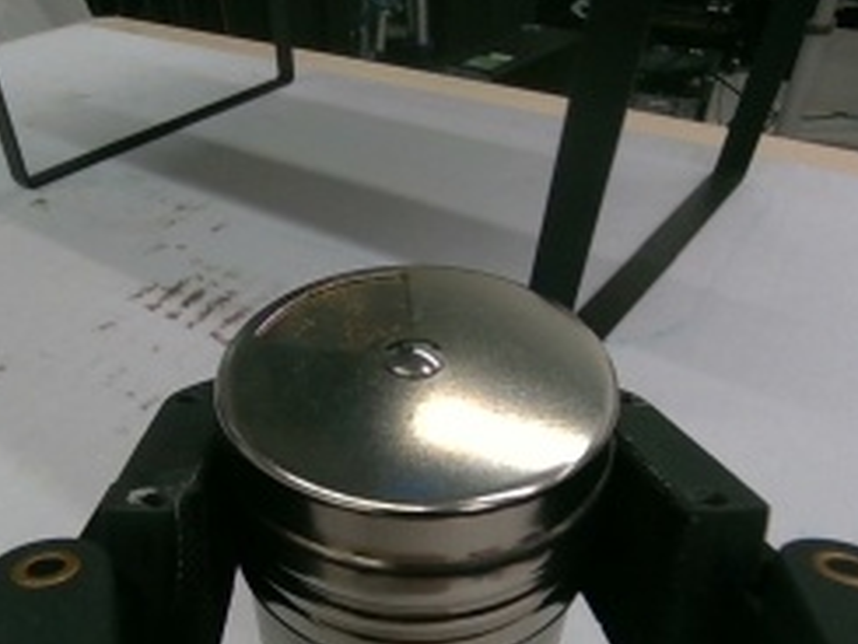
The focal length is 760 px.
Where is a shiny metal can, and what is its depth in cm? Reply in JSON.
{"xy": [414, 516], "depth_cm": 6.1}
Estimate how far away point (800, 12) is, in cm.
31.4
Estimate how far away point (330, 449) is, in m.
0.065
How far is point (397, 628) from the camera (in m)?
0.067
